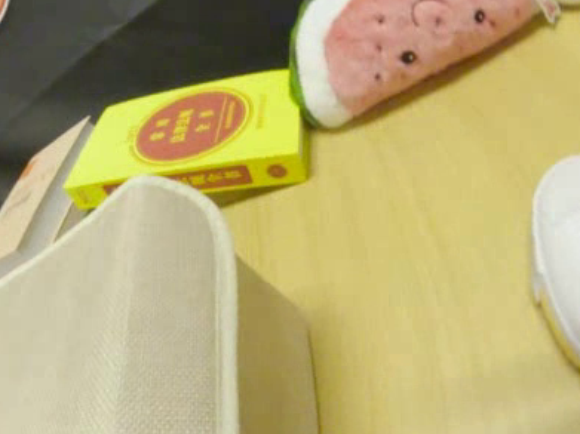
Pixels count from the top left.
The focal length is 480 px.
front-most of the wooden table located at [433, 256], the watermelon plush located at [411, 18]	wooden table
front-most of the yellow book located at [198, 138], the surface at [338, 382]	surface at [338, 382]
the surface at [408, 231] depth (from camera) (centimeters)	34.7
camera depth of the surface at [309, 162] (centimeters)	46.6
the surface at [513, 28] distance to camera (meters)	0.404
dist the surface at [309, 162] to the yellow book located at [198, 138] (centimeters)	11.3
